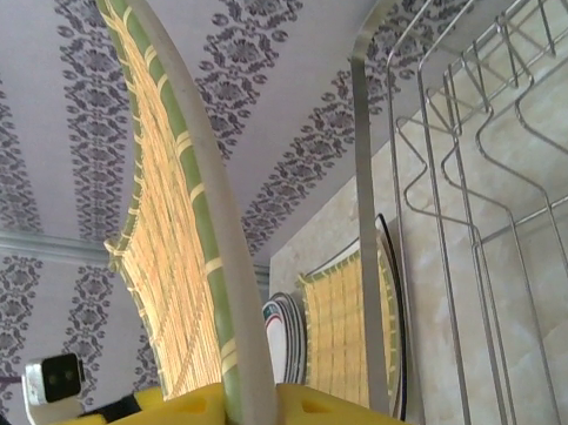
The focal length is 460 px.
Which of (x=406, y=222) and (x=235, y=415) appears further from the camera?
(x=406, y=222)

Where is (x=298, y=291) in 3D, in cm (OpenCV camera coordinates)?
(2.2, 13.1, 76.2)

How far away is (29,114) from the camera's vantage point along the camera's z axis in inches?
20.91

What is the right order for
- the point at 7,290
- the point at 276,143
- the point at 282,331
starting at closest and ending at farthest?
the point at 276,143 < the point at 282,331 < the point at 7,290

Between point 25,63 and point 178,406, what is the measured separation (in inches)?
19.28

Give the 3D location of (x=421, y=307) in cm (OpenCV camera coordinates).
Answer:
(13.1, 9.1, 44.8)

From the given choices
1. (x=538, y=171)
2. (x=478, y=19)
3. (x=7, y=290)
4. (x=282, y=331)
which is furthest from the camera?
(x=7, y=290)

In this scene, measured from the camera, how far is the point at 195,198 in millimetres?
91

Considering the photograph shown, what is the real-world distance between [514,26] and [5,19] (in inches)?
17.32

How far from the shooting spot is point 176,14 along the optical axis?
0.406 metres

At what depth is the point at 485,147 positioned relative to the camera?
1.331 ft

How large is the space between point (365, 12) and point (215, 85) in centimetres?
16.6

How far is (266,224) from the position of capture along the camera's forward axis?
795mm

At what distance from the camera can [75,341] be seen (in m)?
0.811

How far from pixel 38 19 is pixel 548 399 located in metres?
0.504

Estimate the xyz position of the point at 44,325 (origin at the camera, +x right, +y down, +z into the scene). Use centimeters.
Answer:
(-43.7, 20.7, 80.3)

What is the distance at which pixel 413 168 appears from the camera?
502 mm

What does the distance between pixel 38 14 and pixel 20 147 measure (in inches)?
9.62

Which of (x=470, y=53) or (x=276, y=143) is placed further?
(x=276, y=143)

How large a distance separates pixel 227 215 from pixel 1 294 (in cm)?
88.2

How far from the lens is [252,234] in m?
0.828

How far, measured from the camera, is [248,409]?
7.3 centimetres
